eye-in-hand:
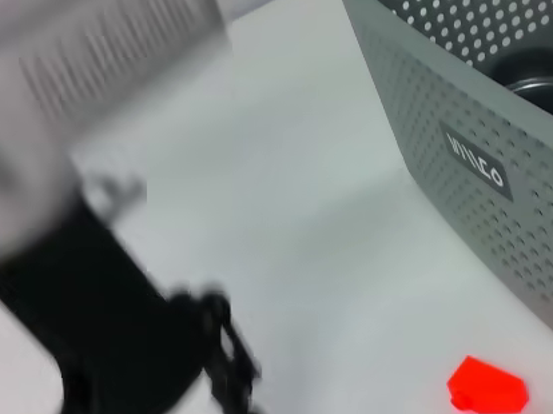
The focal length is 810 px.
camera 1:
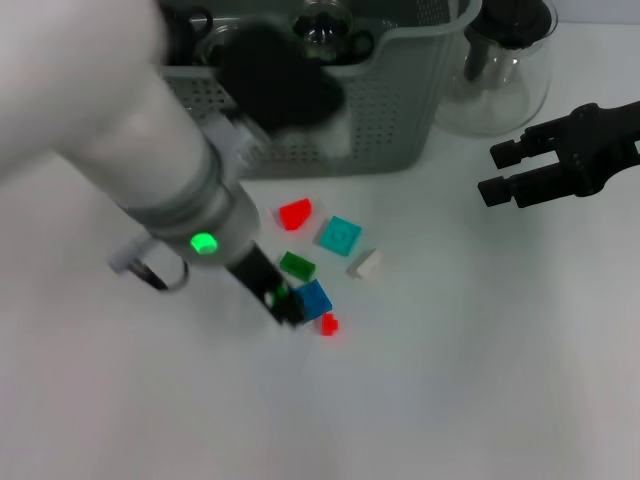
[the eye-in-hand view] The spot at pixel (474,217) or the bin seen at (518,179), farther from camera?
spot at pixel (474,217)
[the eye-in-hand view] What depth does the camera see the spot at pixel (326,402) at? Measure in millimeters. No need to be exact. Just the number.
417
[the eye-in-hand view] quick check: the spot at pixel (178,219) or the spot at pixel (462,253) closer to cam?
spot at pixel (462,253)
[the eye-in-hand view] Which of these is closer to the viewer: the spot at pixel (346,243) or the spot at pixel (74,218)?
spot at pixel (74,218)
